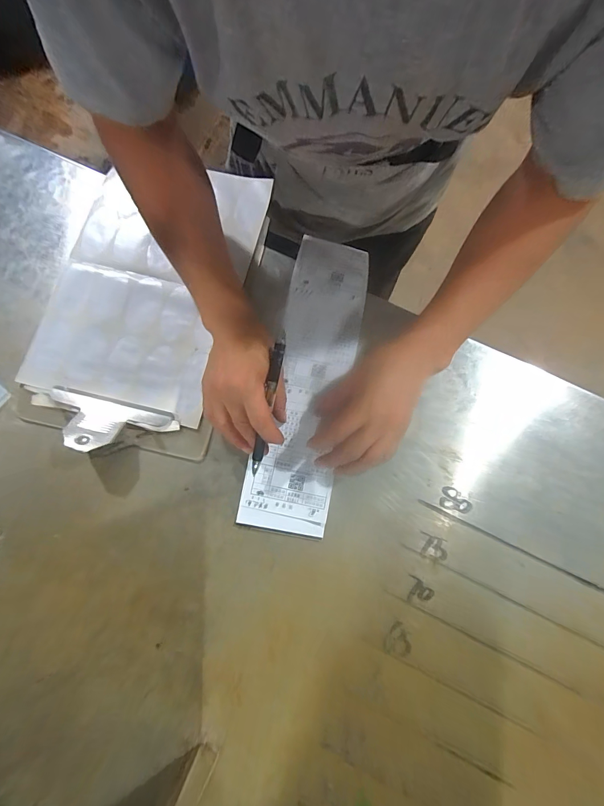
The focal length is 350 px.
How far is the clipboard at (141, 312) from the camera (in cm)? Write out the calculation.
Edge pixels: (208, 170), (123, 428)
Physical size ≈ 32.0 cm
Size in pixels = √((208 - 123)² + (428 - 170)²) = 272 px
Depth = focal length · physical size / size in pixels = 350 · 32.0 / 272 = 41.2 cm
